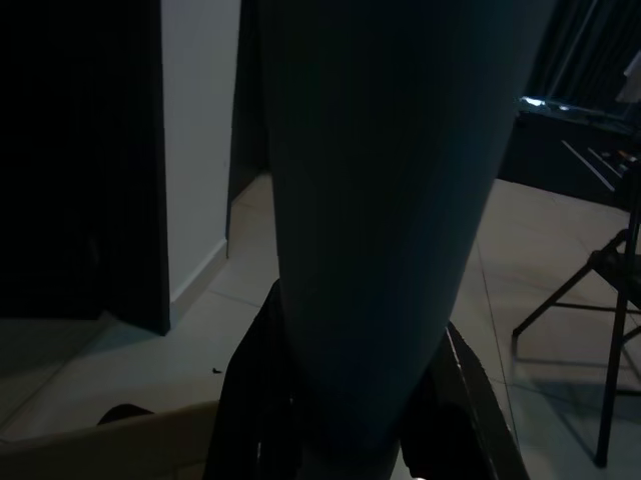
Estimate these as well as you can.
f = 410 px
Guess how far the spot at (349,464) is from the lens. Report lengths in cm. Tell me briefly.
I'd estimate 7.4 centimetres.
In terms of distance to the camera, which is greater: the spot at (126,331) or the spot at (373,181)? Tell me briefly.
The spot at (126,331) sits farther back.
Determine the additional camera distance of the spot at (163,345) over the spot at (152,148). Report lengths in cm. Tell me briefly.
Close to 22.2 centimetres.
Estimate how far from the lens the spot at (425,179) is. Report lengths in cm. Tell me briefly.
It's about 5.0 centimetres away.
